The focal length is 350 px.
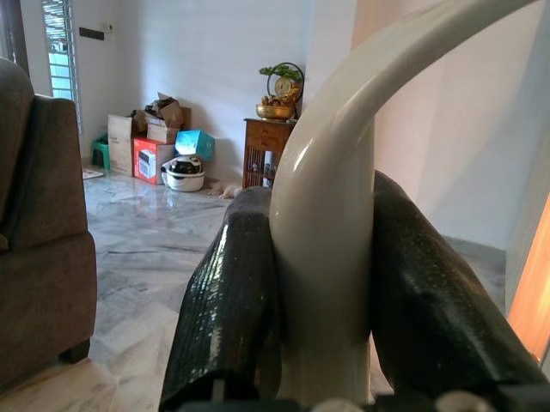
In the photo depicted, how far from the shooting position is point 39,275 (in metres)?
0.88

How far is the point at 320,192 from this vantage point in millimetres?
61

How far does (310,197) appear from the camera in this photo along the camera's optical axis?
6.2 centimetres

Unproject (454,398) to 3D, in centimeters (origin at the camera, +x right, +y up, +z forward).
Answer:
(3.8, -4.2, 7.3)

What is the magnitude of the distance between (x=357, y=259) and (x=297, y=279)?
0.49 inches

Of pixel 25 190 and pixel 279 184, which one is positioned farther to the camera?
pixel 25 190

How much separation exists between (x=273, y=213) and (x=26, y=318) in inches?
42.28

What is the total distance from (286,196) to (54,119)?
1011 millimetres

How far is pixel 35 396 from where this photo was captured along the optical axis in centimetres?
97.3

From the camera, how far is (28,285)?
862 millimetres

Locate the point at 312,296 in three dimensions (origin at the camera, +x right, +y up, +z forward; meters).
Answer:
(0.007, -0.019, 0.070)

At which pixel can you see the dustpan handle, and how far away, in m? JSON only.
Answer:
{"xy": [334, 196], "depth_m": 0.061}

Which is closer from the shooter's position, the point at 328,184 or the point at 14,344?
the point at 328,184

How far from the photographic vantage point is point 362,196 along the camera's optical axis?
0.203 feet

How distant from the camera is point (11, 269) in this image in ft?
2.72

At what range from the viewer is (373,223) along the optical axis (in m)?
0.07

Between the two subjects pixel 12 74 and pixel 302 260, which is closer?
pixel 302 260
